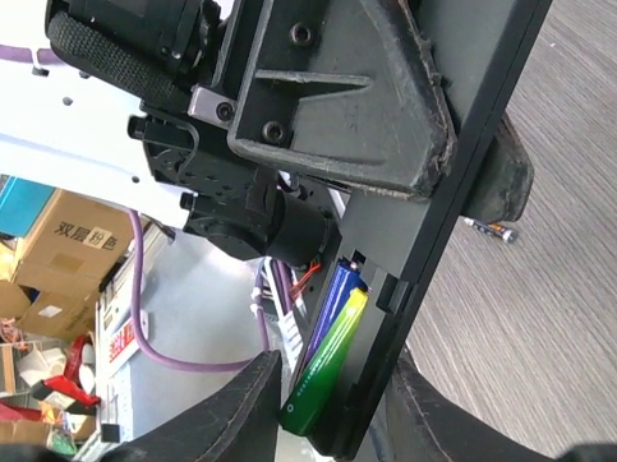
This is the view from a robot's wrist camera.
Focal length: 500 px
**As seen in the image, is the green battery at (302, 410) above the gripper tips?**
No.

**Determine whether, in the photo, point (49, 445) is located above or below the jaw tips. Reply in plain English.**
Point (49, 445) appears below the jaw tips in the photo.

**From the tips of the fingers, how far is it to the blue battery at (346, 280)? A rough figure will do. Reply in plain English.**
0.03m in a straight line.

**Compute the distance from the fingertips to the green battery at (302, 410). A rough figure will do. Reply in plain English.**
roughly 0.02m

